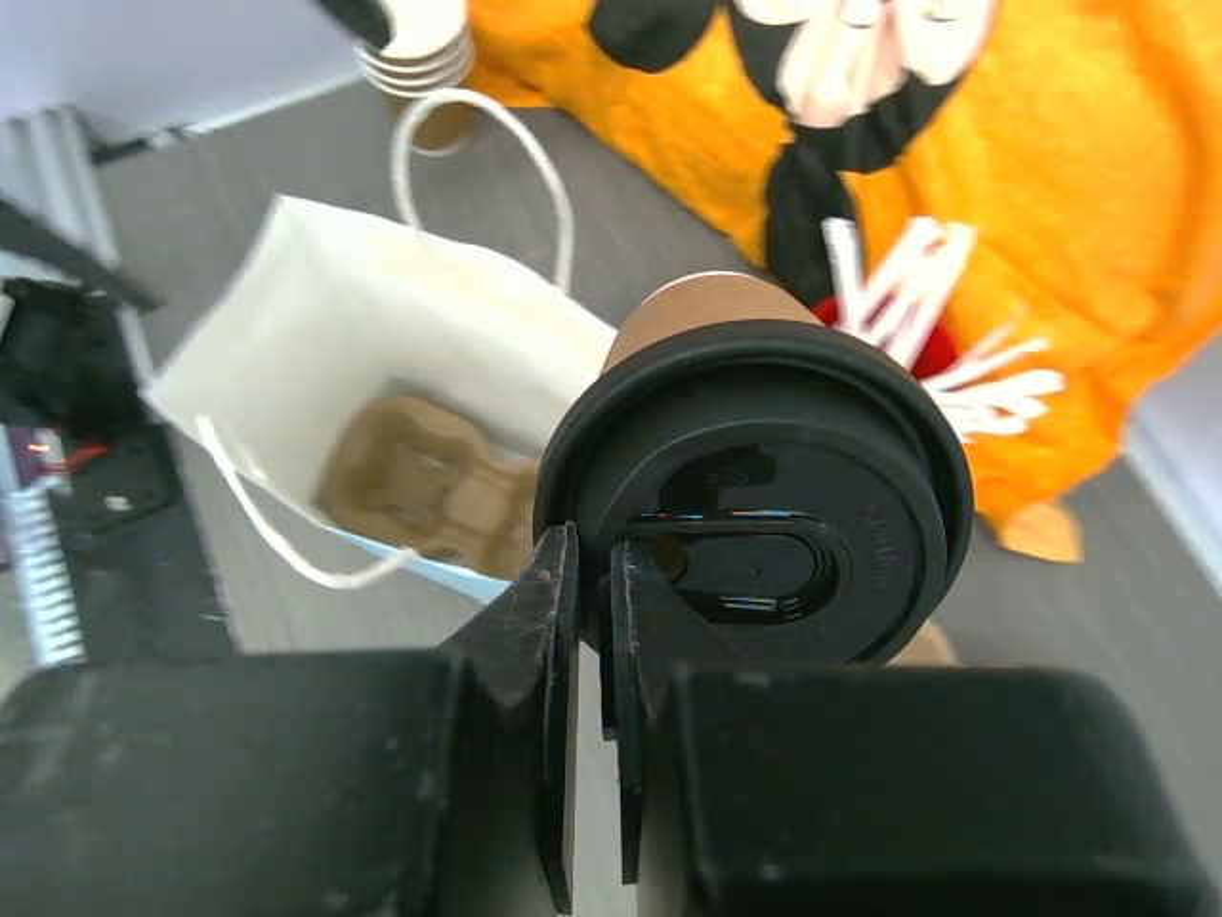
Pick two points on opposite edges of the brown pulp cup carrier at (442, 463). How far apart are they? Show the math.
Real size ≈ 9.9 cm
Edge pixels: (416, 548), (458, 417)
Size in the image = √((458 - 416)² + (548 - 417)²) = 138 px
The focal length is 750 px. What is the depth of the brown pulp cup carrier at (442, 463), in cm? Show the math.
Distance = focal length · real size / size in the image = 750 · 9.9 / 138 = 53.8 cm
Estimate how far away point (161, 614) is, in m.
0.545
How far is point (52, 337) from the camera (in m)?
0.484
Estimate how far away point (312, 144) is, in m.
0.682
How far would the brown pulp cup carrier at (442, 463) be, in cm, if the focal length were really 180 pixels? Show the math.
Distance = focal length · real size / size in the image = 180 · 9.9 / 138 = 12.9 cm
